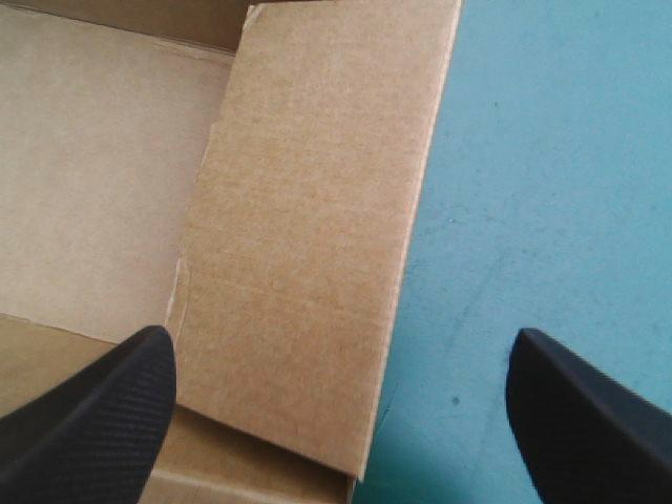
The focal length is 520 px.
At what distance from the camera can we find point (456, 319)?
11.32 inches

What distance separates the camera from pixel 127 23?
1.008 ft

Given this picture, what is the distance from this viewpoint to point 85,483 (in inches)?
3.25

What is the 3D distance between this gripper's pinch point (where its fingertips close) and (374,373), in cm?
5.4

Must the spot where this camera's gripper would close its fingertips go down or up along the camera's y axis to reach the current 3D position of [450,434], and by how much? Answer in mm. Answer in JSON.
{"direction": "down", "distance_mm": 77}

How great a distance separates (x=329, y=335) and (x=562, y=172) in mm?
193

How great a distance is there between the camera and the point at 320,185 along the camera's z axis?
0.197 meters

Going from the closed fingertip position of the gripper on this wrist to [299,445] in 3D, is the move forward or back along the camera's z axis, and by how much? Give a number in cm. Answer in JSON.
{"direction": "forward", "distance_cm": 5.2}

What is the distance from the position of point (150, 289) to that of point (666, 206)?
0.295m

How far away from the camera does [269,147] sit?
211mm

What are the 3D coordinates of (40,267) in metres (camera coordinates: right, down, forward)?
(-0.165, 0.022, 0.293)

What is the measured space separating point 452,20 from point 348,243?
0.090 metres

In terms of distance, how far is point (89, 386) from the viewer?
0.090 metres

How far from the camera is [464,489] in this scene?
27.2 centimetres

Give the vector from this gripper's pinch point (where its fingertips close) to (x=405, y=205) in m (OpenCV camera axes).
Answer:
(0.023, -0.040, 0.059)

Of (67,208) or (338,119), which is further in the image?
(67,208)

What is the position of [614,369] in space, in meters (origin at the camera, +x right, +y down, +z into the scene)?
(0.150, 0.076, 0.282)

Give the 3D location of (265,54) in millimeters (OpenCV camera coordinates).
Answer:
(-30, -74, 223)

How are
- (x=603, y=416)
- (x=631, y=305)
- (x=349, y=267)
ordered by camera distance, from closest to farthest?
(x=603, y=416), (x=349, y=267), (x=631, y=305)

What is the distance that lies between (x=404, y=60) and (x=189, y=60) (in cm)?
16.7

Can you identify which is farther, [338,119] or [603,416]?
[338,119]

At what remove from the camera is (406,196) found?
18.2 cm

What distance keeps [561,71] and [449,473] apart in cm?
23.8

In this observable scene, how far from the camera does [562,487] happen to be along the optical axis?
0.097 m

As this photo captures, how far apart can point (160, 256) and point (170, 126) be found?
77mm

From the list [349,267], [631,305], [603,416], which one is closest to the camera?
[603,416]
